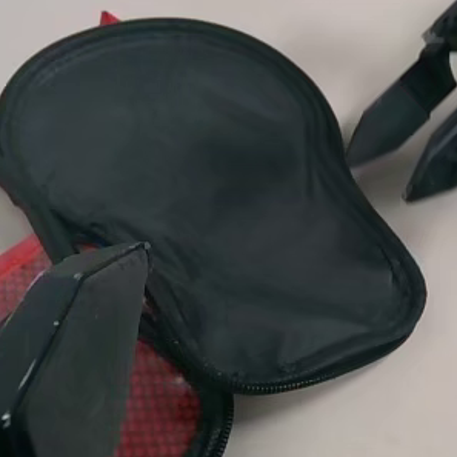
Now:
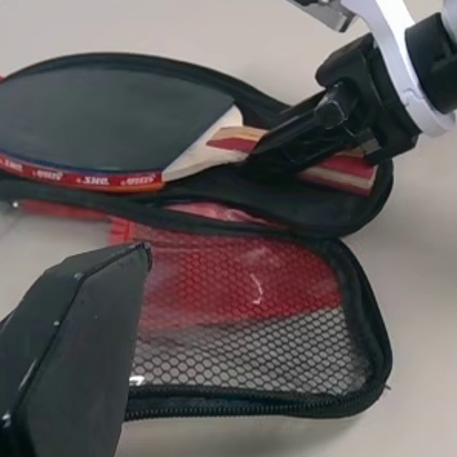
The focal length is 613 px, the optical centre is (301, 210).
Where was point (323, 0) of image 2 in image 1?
moved
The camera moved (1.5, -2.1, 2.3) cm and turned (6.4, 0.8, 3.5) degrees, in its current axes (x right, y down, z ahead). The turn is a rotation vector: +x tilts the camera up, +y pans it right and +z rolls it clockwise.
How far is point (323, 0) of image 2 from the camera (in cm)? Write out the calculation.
Same point in image 1: it moved, so can't triangulate
Depth ≈ 27.5 cm
